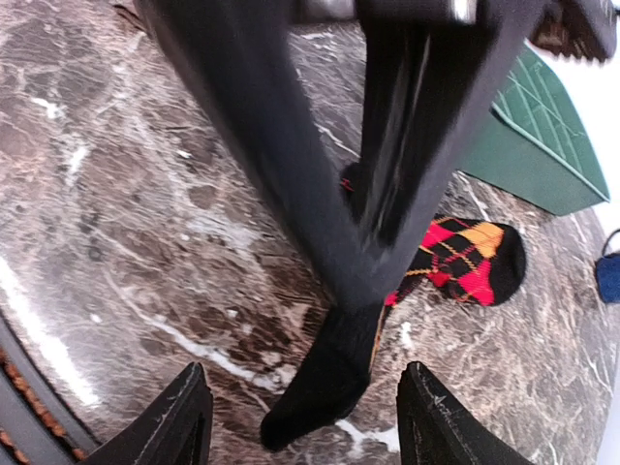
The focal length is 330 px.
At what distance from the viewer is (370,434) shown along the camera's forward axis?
0.173 m

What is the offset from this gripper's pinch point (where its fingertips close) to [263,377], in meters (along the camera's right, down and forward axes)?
(-0.020, 0.024, 0.069)

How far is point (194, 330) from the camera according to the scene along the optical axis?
0.157 m

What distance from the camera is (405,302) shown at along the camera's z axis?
0.214 meters

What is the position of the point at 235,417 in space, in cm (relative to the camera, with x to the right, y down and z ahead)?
(-3.3, 9.4, 14.9)

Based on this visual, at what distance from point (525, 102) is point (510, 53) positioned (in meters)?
0.334

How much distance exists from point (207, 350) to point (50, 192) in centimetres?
12.2

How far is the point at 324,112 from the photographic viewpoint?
0.795 feet

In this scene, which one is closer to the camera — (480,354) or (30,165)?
(30,165)

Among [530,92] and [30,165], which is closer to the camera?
[30,165]

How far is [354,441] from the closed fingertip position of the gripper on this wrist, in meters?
0.108

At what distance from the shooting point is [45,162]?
14.8 centimetres

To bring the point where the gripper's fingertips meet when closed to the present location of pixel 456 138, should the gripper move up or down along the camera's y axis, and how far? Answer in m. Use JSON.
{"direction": "up", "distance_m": 0.069}

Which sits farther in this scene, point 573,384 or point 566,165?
point 573,384

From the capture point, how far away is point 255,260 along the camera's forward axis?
0.600 ft

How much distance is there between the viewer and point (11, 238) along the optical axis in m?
0.129

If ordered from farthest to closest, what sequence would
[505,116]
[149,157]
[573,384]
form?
[573,384] → [505,116] → [149,157]

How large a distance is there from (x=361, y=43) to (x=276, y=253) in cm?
24.7

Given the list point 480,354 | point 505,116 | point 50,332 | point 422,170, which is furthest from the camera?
point 480,354

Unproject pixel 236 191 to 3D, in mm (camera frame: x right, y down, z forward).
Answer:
(-38, -24, 192)

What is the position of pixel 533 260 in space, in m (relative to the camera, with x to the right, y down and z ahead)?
(0.258, 0.031, 0.306)

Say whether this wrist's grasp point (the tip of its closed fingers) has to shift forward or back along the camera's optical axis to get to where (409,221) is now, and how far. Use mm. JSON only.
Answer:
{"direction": "back", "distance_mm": 29}

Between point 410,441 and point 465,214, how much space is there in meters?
0.238

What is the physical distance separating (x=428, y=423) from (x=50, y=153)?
21.6 centimetres

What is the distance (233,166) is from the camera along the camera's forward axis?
197mm

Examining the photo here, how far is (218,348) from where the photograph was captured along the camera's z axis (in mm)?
159

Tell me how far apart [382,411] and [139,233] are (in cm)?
17.5
